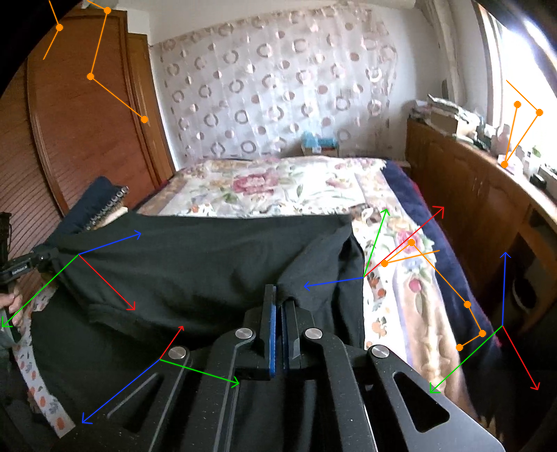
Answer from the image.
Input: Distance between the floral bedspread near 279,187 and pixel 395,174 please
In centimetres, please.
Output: Approx. 68.7 centimeters
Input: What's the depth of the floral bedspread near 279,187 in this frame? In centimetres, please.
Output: Approx. 103.9 centimeters
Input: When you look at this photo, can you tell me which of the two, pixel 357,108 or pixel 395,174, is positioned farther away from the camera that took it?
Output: Pixel 357,108
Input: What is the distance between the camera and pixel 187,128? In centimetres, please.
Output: Approx. 188.2 centimeters
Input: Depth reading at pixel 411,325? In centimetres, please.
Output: Approx. 38.7 centimeters
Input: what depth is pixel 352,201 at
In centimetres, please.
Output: Approx. 90.9 centimeters
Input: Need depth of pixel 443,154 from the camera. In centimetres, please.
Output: Approx. 114.0 centimeters
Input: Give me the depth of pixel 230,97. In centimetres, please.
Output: Approx. 167.6 centimeters
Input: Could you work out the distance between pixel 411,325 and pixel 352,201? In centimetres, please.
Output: Approx. 63.2 centimeters
